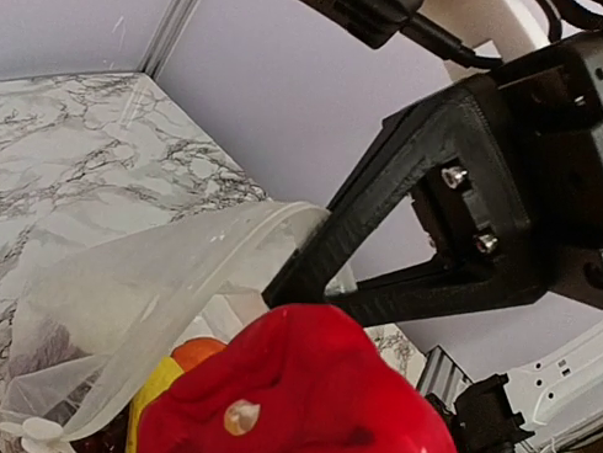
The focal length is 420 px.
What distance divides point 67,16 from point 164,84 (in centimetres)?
25.6

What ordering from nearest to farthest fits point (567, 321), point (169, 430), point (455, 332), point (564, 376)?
1. point (169, 430)
2. point (564, 376)
3. point (567, 321)
4. point (455, 332)

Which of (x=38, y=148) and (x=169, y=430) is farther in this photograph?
(x=38, y=148)

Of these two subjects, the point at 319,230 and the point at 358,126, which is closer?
the point at 319,230

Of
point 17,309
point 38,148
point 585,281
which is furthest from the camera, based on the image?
point 38,148

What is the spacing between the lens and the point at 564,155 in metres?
0.086

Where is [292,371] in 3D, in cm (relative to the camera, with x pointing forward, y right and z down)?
(7.5, -0.2, 2.7)

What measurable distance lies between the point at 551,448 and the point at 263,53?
0.828 meters

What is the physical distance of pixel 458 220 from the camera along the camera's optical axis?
11.9cm

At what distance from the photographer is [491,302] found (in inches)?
4.35

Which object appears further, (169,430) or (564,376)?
(564,376)

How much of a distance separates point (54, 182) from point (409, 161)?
436mm

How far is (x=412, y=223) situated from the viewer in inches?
23.20

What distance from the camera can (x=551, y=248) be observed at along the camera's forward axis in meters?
0.100

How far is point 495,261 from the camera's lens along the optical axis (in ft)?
0.354

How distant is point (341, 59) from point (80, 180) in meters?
0.399

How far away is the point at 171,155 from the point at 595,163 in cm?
56.8

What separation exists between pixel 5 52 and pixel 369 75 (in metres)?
0.534

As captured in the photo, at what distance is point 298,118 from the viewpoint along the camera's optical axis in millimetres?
640

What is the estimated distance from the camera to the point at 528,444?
0.590 meters

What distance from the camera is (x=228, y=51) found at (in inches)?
26.18

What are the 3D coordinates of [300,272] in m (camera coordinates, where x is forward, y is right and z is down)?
(0.115, 0.000, 0.013)

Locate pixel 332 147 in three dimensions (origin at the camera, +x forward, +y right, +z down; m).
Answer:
(0.627, 0.048, -0.121)
